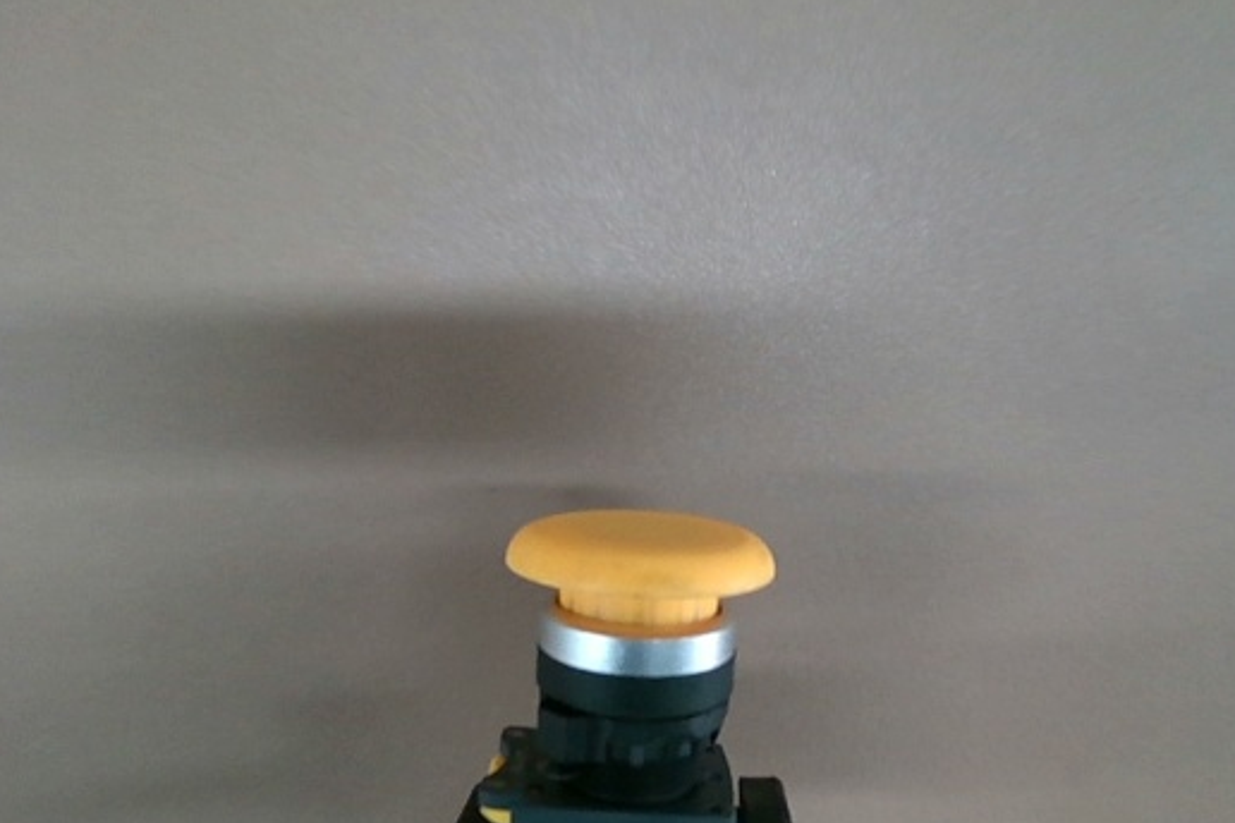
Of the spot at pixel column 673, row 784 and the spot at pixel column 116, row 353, the spot at pixel column 116, row 353 is lower.
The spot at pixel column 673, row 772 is 6.4 centimeters above the table.
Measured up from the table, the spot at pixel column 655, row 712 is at 6.6 centimeters.
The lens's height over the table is 19.3 centimeters.
